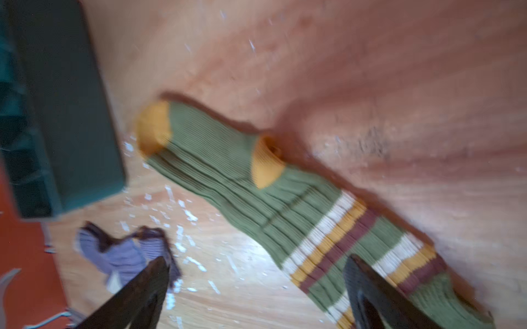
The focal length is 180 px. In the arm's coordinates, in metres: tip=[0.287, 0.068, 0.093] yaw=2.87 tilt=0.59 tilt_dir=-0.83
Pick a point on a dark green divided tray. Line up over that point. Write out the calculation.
Dark green divided tray: at (61, 153)
Where the gripper would land: (297, 209)
Error right in the image ≈ -0.276 m
Error up in the image ≈ 0.034 m
Image right, in the arm's axes = (cos(yaw), sin(yaw)) = (cos(2.87), sin(2.87)) = (-0.963, 0.268)
Image up, in the arm's axes = (-sin(yaw), cos(yaw)) = (-0.268, -0.963)
Move = error right × image right + error up × image up = -0.276 × (-0.963, 0.268) + 0.034 × (-0.268, -0.963) = (0.257, -0.107) m
Goal = tip + move = (0.287, 0.068) + (0.257, -0.107) = (0.544, -0.039) m
Distance to move = √(0.257² + (-0.107)²) = 0.278 m
Lined up to begin with (within 0.02 m)? 0.278 ≥ 0.02, so no
